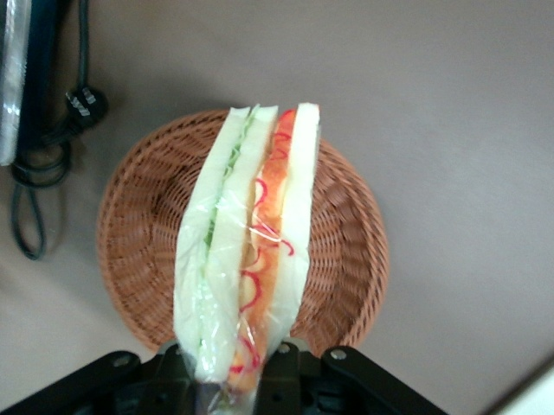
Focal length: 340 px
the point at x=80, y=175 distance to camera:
391 millimeters
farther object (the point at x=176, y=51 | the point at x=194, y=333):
the point at x=176, y=51
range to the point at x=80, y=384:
95 millimeters
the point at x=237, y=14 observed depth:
328 millimeters
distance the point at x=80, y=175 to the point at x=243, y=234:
352 millimeters
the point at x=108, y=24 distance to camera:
347 millimeters
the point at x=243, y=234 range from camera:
122 millimeters
